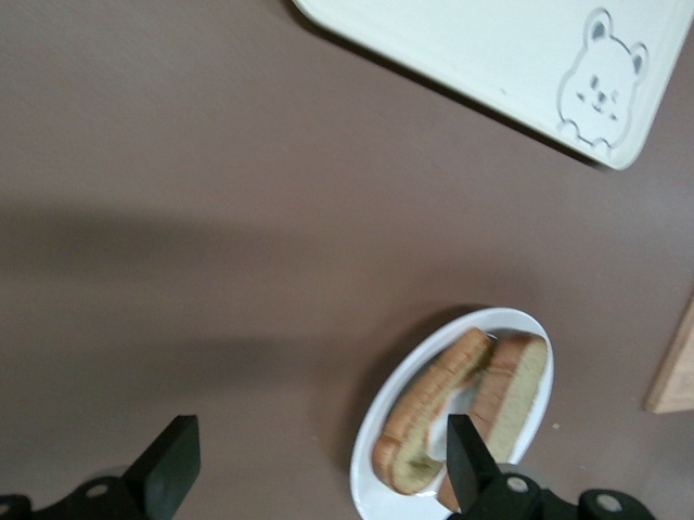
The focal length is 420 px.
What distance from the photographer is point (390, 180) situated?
0.284m

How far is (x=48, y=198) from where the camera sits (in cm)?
19.2

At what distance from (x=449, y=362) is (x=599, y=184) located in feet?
0.791

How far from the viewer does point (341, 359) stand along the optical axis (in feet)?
1.011

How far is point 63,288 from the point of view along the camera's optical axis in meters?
0.206

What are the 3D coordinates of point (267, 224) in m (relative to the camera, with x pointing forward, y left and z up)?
(0.249, 0.049, 0.024)

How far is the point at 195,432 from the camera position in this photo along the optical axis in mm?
149

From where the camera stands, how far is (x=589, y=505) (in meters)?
0.094

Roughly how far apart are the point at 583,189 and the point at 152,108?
0.371 meters

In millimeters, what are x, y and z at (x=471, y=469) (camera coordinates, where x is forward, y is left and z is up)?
(115, -33, -57)

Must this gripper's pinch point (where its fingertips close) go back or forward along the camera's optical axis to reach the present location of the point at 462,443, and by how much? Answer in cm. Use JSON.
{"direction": "back", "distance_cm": 3.8}

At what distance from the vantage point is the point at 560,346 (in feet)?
1.506

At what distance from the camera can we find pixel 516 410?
32.8 cm

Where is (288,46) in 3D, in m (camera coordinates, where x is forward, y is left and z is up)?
(0.225, 0.033, 0.118)

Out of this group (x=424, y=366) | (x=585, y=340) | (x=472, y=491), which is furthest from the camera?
(x=585, y=340)

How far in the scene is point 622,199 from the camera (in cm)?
43.5

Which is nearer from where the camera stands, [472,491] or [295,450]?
[472,491]

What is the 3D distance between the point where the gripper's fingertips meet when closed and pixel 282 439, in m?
0.158

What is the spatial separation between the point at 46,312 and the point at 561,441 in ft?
1.864

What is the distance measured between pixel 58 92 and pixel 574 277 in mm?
448

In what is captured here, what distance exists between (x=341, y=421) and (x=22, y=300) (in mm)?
224

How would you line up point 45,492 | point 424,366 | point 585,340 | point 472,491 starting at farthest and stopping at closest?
point 585,340, point 424,366, point 45,492, point 472,491

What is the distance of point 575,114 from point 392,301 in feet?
0.734

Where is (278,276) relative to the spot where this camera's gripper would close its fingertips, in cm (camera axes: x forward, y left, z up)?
(9.8, 3.5, 5.5)

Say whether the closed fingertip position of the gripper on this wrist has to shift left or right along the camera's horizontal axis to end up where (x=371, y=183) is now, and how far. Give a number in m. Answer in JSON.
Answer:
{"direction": "right", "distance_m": 0.024}

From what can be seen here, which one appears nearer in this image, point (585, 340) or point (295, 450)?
point (295, 450)
